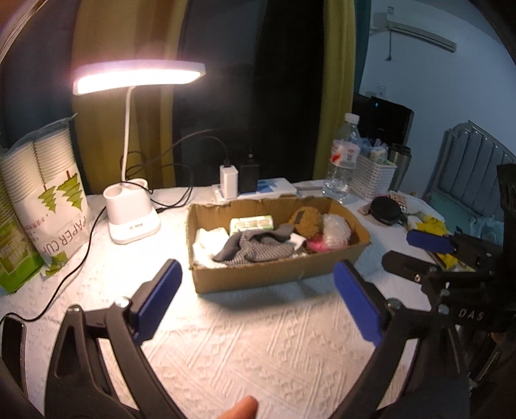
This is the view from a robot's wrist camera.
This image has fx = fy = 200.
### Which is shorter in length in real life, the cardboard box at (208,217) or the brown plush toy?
The brown plush toy.

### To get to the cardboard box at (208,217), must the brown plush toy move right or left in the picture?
Left.

